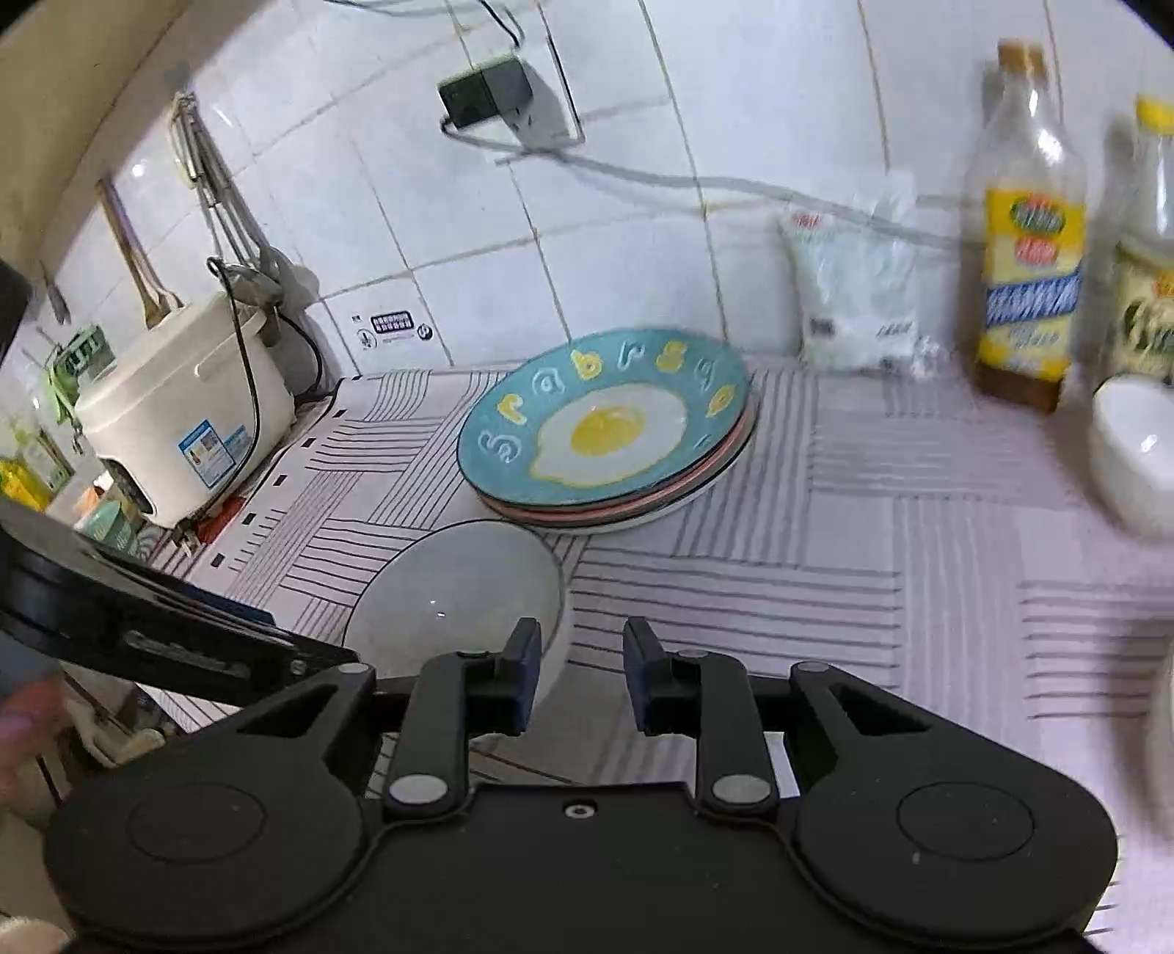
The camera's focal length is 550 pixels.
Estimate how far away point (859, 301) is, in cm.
32.1
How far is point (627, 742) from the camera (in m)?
0.232
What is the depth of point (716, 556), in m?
0.295
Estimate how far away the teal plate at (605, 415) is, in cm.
35.8
